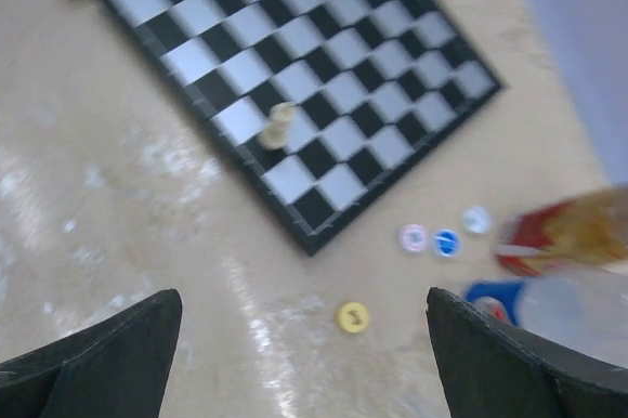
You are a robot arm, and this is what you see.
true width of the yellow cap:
3.1cm.
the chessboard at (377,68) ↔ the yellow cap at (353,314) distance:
25.7cm.
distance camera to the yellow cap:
40.4cm.
